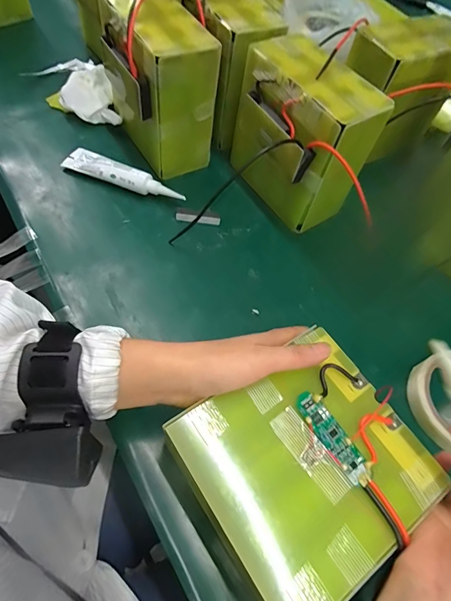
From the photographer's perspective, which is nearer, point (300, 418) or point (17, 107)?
point (300, 418)

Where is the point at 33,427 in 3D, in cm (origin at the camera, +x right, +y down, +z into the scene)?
(-12.1, 8.1, 22.7)

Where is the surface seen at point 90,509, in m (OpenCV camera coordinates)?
(-0.152, 0.235, 0.403)

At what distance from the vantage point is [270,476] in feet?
0.756

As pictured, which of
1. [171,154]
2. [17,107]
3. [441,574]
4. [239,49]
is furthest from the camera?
[17,107]

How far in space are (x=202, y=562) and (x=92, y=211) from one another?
0.356m

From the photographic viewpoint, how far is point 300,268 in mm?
411

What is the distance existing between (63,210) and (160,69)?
0.183 meters

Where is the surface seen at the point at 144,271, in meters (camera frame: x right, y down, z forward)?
(-0.087, -0.031, 0.383)

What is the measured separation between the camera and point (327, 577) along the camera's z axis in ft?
0.678

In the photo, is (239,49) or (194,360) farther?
(239,49)

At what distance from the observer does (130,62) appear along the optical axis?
362 millimetres

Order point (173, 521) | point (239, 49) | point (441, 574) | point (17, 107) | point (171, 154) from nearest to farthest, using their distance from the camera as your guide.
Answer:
1. point (441, 574)
2. point (173, 521)
3. point (239, 49)
4. point (171, 154)
5. point (17, 107)

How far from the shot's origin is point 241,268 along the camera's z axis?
40.4 cm

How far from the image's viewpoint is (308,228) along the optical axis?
439mm

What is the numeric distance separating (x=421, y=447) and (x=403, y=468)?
2.2 centimetres

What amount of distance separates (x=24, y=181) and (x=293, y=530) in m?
0.445

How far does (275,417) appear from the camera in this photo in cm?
24.8

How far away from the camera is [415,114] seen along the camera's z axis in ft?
1.591

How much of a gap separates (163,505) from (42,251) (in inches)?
10.75

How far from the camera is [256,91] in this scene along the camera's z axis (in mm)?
371

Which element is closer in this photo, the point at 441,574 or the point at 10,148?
the point at 441,574

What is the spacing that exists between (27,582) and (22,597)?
0.018m
